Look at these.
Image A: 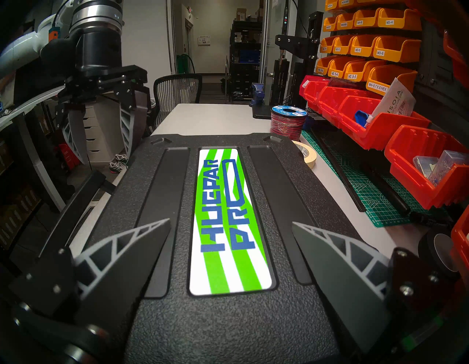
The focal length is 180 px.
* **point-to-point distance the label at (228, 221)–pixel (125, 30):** 2675 millimetres
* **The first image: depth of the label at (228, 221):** 121 millimetres
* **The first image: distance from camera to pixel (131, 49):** 1805 millimetres
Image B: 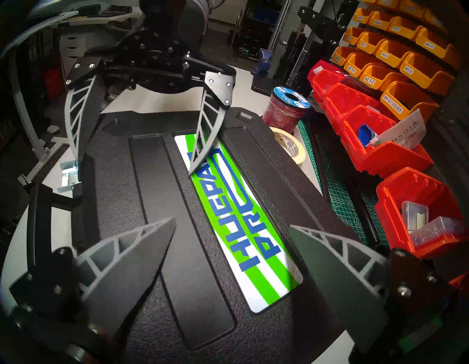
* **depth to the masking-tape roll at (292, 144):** 385 millimetres
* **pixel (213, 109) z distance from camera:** 147 millimetres
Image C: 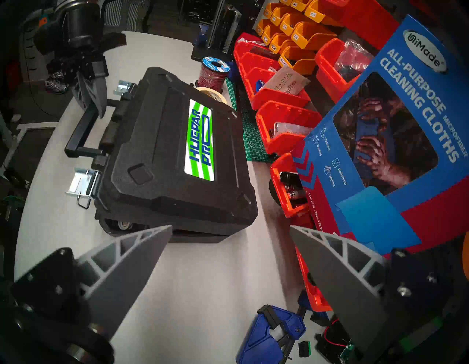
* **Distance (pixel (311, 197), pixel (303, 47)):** 404 millimetres
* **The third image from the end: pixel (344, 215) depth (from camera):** 122 millimetres
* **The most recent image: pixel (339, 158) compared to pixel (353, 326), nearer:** pixel (353, 326)
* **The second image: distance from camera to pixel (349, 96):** 349 millimetres
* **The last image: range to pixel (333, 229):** 203 millimetres
